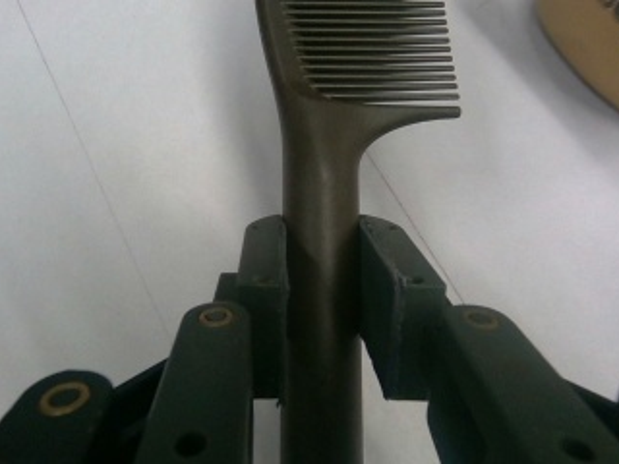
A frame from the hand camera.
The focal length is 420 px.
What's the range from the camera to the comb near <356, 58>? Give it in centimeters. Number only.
9.1
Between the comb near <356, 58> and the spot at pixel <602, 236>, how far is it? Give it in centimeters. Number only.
11.8
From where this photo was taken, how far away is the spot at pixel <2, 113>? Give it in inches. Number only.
6.1
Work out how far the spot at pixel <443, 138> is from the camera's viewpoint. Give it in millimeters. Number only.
160
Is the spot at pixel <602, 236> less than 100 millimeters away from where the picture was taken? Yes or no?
No
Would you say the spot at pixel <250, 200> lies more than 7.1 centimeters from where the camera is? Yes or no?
Yes
